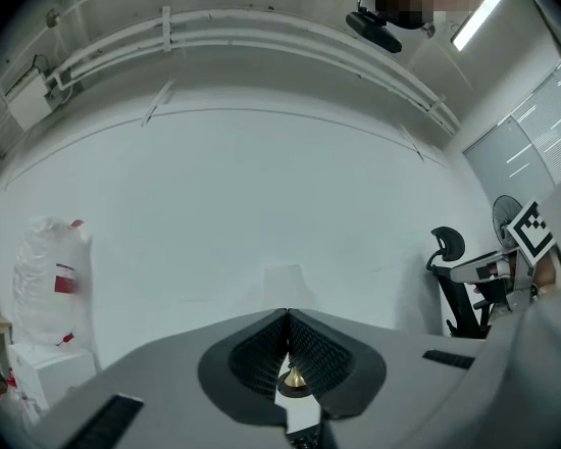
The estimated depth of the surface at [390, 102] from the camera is 181 cm.
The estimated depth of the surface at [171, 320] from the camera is 42 cm.
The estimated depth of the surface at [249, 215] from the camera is 62 cm.
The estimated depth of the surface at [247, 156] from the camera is 74 cm.
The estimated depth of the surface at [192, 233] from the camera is 55 cm.
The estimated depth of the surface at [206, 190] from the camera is 63 cm.
